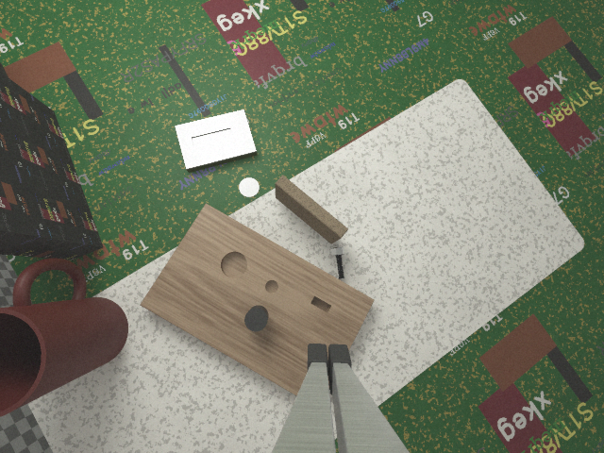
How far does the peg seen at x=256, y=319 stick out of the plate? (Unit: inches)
Roughly 1 inch

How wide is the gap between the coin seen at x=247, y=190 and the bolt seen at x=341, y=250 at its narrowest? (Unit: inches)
Roughly 4 inches

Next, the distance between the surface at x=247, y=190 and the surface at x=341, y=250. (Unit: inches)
Roughly 5 inches

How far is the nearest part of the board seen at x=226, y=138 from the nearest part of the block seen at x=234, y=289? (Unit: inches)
Roughly 2 inches

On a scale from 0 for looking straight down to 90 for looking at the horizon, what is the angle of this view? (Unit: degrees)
Roughly 10 deg

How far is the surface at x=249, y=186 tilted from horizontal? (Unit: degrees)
Roughly 0 deg

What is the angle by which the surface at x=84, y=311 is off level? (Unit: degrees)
Roughly 90 deg

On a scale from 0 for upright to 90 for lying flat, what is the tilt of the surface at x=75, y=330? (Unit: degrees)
Roughly 0 deg

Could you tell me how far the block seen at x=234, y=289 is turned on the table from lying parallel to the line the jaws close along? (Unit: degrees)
Roughly 28 deg

